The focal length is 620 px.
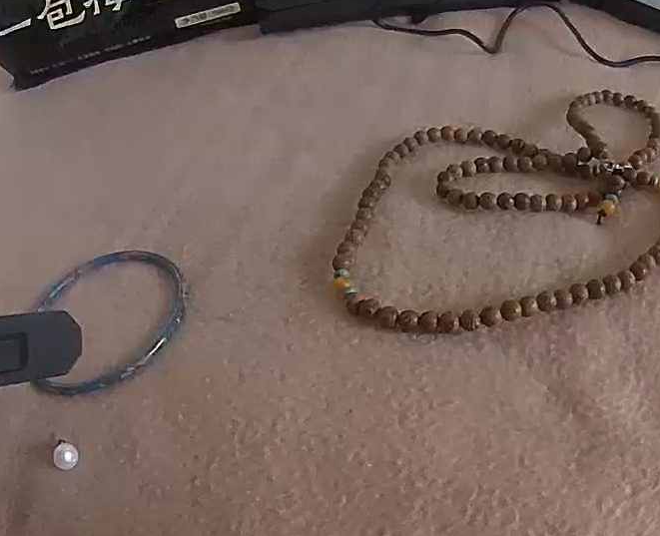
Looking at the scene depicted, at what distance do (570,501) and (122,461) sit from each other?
0.133 meters

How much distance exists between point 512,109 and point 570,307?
0.134m

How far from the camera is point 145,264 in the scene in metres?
0.242

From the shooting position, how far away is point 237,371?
0.632 feet

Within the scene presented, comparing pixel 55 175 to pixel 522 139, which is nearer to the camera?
pixel 522 139

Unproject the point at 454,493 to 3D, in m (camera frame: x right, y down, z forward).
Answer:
(0.033, 0.059, 0.151)

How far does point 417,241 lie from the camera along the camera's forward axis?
223mm

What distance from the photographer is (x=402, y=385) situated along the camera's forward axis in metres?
0.178

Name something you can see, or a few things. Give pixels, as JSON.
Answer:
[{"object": "brown bead necklace", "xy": [505, 209]}]

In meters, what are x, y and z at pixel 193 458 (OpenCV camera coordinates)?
(-0.041, 0.055, 0.172)

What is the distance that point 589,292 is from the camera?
191 mm

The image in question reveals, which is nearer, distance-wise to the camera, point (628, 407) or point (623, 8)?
point (628, 407)

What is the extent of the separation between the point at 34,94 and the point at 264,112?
0.228 metres

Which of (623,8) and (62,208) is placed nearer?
(62,208)

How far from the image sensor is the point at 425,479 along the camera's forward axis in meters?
0.156

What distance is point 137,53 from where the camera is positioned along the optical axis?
433 millimetres

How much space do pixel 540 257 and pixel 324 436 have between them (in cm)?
10.1

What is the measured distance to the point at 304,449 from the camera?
0.168 m
